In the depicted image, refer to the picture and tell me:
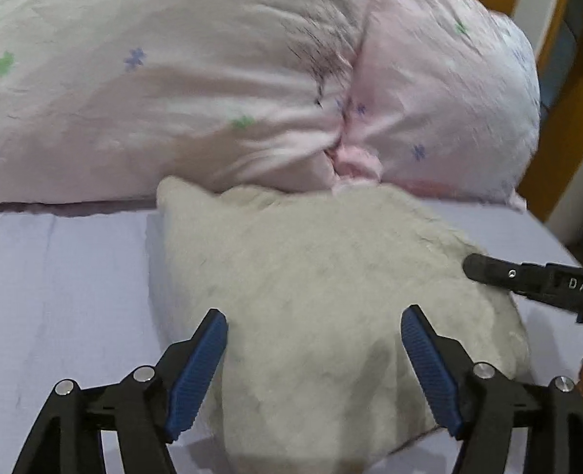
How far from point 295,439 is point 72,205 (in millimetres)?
288

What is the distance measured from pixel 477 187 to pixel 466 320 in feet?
1.316

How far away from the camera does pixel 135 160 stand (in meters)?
0.246

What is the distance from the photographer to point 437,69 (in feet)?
1.052

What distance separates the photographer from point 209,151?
10.79 inches

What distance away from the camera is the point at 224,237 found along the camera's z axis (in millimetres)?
185

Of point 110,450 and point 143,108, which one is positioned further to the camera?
point 143,108

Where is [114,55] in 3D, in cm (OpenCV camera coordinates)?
(-15.3, -15.1, 18.7)

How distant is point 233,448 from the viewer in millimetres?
105

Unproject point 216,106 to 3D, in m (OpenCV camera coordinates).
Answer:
(-0.070, -0.119, 0.251)

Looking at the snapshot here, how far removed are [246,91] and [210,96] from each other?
0.035 meters

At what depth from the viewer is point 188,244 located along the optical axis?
0.587ft

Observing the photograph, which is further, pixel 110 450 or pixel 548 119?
pixel 548 119

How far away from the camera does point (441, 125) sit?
36.4 cm

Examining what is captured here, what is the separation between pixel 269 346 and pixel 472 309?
0.133 meters

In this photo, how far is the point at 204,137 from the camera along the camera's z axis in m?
0.261

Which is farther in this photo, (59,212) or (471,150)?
(471,150)
